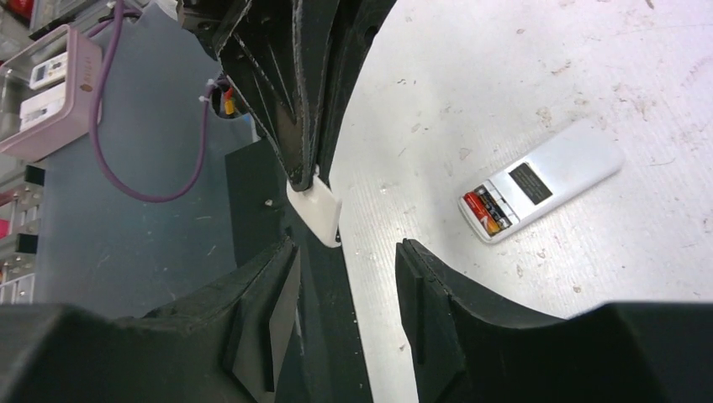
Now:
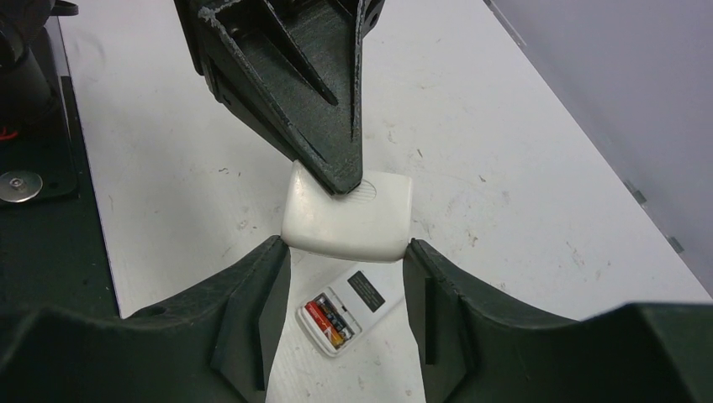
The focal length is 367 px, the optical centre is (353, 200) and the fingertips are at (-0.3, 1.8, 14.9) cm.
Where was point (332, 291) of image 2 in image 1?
[491, 184]
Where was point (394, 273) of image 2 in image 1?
[574, 164]
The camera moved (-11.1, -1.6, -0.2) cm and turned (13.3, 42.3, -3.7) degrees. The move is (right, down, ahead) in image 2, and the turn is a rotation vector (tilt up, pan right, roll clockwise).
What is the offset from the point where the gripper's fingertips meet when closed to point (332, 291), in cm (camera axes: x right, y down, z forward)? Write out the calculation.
In image 1: (491, 184)
Lens distortion: small
With the camera's turn undone = (491, 184) rotated by (-13.3, -42.3, 3.7) degrees = (203, 274)
Shift in x = 203 - 332 = -129 px
Pixels from centre = 203 - 353 = -150 px
Depth = (focal length * move right - pixels from centre * move ahead) / shift = (367 * (-11.1) - (-150) * (-0.2)) / (-129) = (-4073.7 - 30) / (-129) = -4103.7 / (-129) = 31.8 cm
Right of the camera = (x - centre x) * depth / focal length = (332 - 353) * 31.8 / 367 = -1.8 cm
Down from the camera = (y - centre y) * depth / focal length = (291 - 200) * 31.8 / 367 = 7.9 cm
Offset = (right, down, depth) - fingertips = (-1.8, 7.9, 31.8) - (-0.3, 1.8, 14.9) = (-1.5, 6.1, 16.9) cm
Between the fingers? no
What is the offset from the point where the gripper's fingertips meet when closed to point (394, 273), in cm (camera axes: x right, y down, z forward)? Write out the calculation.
In image 1: (574, 164)
Lens distortion: small
With the camera's turn undone = (574, 164) rotated by (-13.3, -42.3, 3.7) degrees = (278, 257)
Shift in x = 278 - 394 = -116 px
Pixels from centre = 278 - 353 = -75 px
Depth = (focal length * move right - pixels from centre * move ahead) / shift = (367 * (-11.1) - (-75) * (-0.2)) / (-116) = (-4073.7 - 15) / (-116) = -4088.7 / (-116) = 35.2 cm
Right of the camera = (x - centre x) * depth / focal length = (394 - 353) * 35.2 / 367 = 3.9 cm
Down from the camera = (y - centre y) * depth / focal length = (273 - 200) * 35.2 / 367 = 7.0 cm
Offset = (right, down, depth) - fingertips = (3.9, 7.0, 35.2) - (-0.3, 1.8, 14.9) = (4.2, 5.2, 20.3) cm
Between the fingers? no
